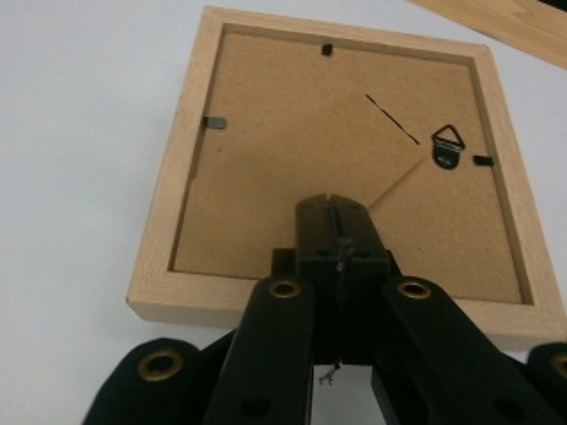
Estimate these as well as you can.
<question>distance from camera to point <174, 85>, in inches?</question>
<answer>6.7</answer>
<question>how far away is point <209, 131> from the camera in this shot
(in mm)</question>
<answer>130</answer>
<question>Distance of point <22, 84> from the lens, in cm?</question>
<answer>16.2</answer>
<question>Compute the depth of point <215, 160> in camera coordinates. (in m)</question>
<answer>0.122</answer>
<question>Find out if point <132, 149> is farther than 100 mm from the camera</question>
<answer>Yes.</answer>
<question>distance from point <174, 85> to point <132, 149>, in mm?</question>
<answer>37</answer>
